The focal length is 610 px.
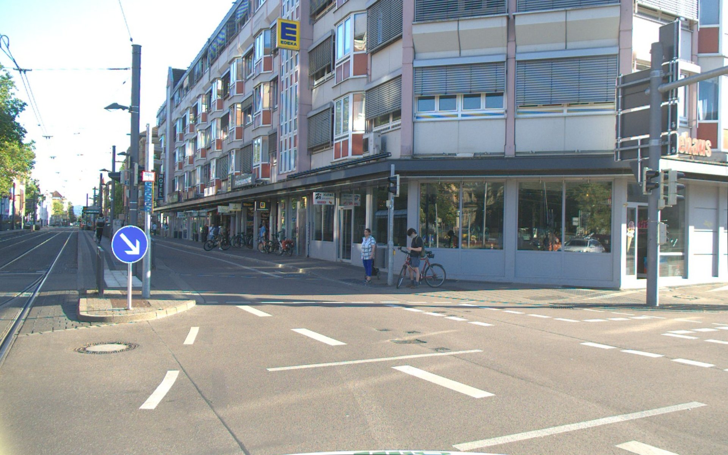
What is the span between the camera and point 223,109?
48.1 m

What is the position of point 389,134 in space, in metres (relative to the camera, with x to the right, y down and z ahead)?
(0.71, -3.08, 22.07)

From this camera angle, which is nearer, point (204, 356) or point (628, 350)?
point (204, 356)

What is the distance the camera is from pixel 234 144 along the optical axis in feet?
139

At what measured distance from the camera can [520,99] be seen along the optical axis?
742 inches

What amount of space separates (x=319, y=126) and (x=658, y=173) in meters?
16.4

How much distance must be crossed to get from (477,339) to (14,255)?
82.6 feet

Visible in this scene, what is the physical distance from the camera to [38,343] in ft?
24.9

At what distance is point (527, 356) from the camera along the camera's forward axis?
7.73m

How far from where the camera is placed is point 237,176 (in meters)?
38.5

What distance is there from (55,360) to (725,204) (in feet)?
70.1

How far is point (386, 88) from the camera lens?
863 inches

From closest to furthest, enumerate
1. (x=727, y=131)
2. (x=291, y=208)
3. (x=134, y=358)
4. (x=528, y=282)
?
(x=134, y=358) → (x=528, y=282) → (x=727, y=131) → (x=291, y=208)

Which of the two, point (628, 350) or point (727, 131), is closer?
point (628, 350)

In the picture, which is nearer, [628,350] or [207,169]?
[628,350]

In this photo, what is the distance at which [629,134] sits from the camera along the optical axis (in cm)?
1631

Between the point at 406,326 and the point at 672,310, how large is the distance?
7.12 metres

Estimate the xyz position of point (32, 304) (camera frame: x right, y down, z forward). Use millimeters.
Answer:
(-6285, 1432, 11407)

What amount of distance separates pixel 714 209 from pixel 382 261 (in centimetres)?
1180

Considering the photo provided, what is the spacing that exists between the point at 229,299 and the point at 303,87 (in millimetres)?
18463

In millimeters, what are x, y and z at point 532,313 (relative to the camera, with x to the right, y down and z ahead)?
(3264, 1713, 12326)

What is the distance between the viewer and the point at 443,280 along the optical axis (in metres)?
17.9

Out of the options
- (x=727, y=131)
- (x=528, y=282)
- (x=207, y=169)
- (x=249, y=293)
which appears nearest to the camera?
(x=249, y=293)
